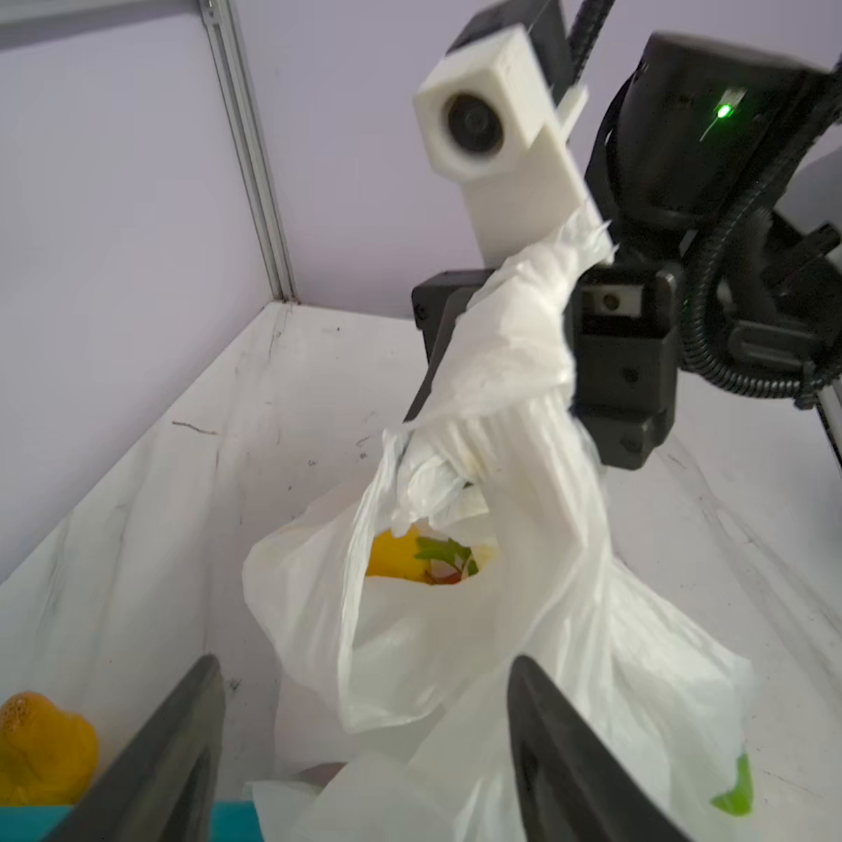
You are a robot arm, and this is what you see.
Where do I need to move, side to side and up and down, to be pointing at the yellow fruit at 37,767 (cm)?
Answer: 19.8 cm left, then 21.7 cm down.
how far do the fingers have to go forward to get to the yellow fruit at 37,767
Report lengths in cm.
Answer: 10.6 cm.
